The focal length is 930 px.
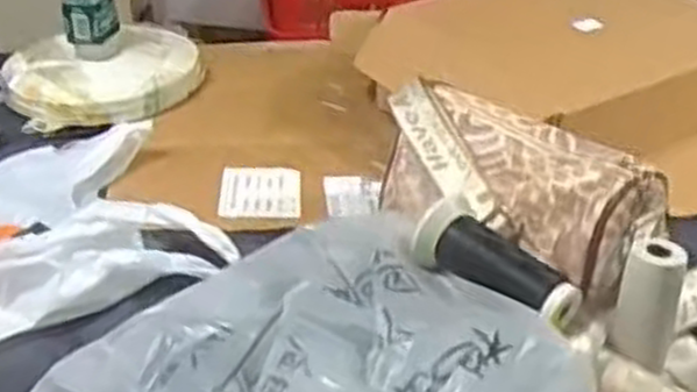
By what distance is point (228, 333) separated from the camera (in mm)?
623

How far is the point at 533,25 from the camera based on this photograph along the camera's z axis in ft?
3.39

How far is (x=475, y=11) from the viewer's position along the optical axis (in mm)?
1041

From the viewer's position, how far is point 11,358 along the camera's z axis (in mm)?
683

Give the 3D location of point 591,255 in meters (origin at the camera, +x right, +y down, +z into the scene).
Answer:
(0.169, 0.041, 0.690)

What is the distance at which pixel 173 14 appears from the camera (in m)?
2.55

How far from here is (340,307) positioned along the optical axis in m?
0.63

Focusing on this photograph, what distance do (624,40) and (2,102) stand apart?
721 mm

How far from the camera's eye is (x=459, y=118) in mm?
787

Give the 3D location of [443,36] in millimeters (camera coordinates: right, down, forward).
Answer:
(99, -170, 999)

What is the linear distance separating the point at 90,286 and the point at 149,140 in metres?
0.26

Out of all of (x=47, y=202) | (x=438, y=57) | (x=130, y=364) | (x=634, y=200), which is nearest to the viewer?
(x=130, y=364)

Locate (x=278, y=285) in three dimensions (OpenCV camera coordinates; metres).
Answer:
(-0.051, 0.064, 0.670)

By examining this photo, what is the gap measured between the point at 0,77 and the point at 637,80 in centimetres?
72.1

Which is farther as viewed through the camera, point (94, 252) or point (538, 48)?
point (538, 48)

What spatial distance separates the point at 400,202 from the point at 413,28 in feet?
0.88

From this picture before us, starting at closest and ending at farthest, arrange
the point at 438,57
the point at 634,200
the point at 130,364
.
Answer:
the point at 130,364
the point at 634,200
the point at 438,57

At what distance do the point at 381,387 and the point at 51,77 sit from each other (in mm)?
645

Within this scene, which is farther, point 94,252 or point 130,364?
point 94,252

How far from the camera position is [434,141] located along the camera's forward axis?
0.78 m

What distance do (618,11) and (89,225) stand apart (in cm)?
66.6

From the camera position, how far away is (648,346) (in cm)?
66.9

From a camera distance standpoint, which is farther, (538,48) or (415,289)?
(538,48)
